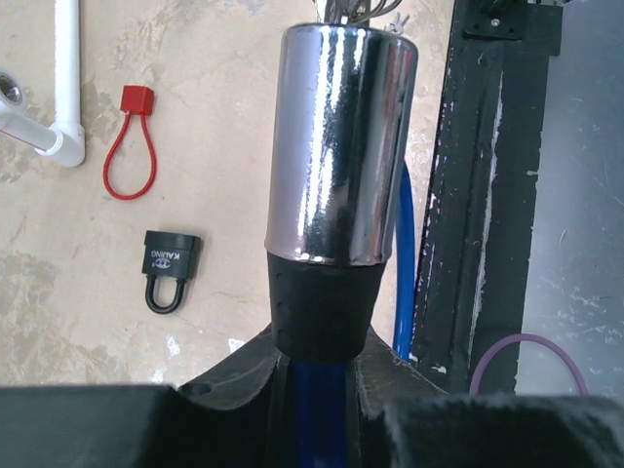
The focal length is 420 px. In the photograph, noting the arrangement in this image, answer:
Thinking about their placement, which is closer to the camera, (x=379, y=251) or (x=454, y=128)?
(x=379, y=251)

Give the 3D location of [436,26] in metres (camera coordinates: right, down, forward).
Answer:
(0.151, -0.250, 0.494)

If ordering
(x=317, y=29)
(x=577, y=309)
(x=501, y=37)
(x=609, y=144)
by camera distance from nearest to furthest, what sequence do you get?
(x=317, y=29) → (x=577, y=309) → (x=609, y=144) → (x=501, y=37)

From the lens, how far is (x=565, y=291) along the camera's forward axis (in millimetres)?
408

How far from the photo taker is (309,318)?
3.07 inches

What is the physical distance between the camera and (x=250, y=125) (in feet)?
1.660

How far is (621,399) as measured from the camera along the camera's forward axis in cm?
38.0

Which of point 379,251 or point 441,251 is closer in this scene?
point 379,251

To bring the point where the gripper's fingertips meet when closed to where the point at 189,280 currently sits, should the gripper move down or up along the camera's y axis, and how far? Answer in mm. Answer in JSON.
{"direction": "down", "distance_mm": 26}

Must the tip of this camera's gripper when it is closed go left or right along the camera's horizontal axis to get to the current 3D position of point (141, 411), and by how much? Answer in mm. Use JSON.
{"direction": "left", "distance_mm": 18}

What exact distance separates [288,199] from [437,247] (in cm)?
39.2

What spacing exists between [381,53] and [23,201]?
585mm

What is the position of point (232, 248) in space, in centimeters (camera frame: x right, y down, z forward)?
(-8.7, 1.6, 47.9)

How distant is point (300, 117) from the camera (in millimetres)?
71

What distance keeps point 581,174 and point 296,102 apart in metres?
0.465

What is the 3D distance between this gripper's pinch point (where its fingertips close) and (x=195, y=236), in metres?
0.346

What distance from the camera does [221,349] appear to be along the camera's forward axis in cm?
45.9

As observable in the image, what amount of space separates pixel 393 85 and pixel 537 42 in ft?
1.662

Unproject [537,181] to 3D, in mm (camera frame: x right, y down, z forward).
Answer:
(245, -57, 434)

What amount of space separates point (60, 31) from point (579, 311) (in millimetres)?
678

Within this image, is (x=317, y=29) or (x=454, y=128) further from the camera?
(x=454, y=128)

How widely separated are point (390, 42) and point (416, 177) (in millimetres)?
412

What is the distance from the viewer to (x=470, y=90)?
46.8cm

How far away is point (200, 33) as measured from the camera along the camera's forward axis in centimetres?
54.2

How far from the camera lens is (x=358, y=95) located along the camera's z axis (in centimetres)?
6.7

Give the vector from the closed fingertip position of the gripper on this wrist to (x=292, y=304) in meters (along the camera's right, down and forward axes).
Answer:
(-0.009, -0.012, -0.070)

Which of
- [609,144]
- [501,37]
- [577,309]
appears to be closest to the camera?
[577,309]
